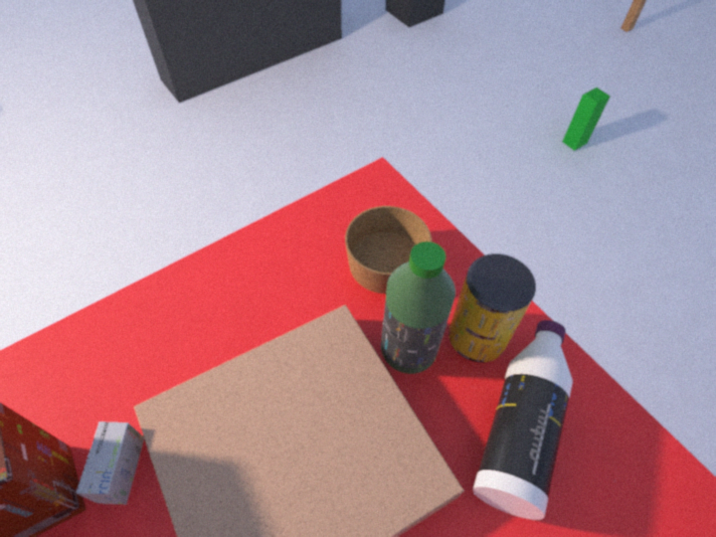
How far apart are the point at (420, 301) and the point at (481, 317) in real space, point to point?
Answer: 7.8 centimetres
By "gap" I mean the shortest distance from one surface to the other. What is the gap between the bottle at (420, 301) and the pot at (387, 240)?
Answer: 3.6 centimetres
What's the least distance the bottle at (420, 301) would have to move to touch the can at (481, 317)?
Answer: 1.4 centimetres
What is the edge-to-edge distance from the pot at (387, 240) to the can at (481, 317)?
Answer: 6.1 centimetres
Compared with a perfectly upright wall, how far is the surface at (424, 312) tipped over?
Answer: 28 degrees
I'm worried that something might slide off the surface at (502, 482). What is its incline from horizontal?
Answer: 25 degrees
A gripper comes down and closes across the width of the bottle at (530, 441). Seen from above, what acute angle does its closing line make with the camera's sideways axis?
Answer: 23 degrees
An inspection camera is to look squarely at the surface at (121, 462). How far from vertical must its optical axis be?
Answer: 89 degrees
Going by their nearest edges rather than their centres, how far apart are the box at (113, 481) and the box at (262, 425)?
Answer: 0.6 centimetres
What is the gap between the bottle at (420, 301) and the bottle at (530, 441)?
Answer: 7.3 centimetres
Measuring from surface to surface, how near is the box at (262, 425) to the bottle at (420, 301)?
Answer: 1.3 centimetres
